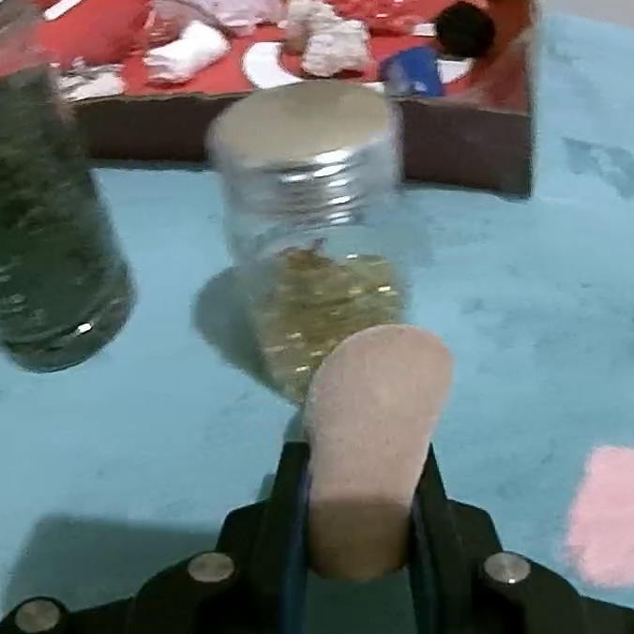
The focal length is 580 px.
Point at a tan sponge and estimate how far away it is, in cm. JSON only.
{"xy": [371, 423], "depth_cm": 11.6}
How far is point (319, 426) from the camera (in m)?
0.119
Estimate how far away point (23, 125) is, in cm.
12.6
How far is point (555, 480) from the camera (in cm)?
13.8
